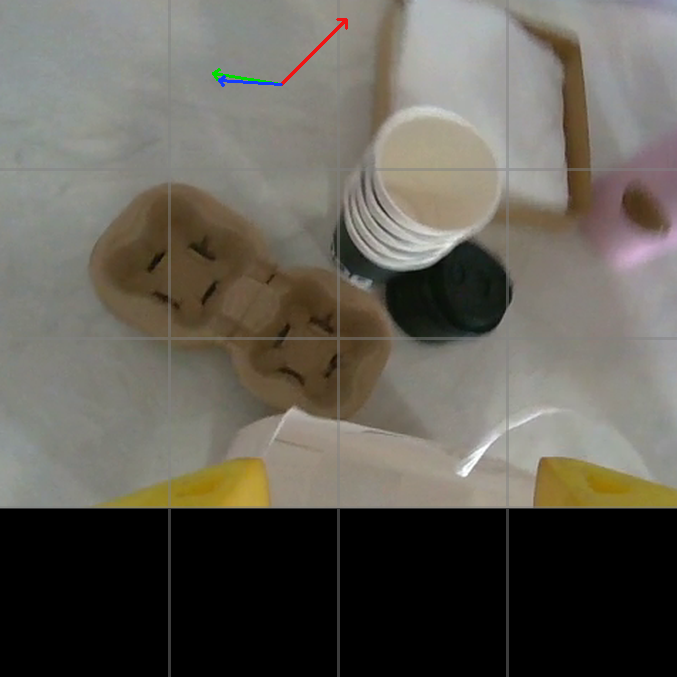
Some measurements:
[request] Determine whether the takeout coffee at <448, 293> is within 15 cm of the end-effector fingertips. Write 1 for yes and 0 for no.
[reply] 0
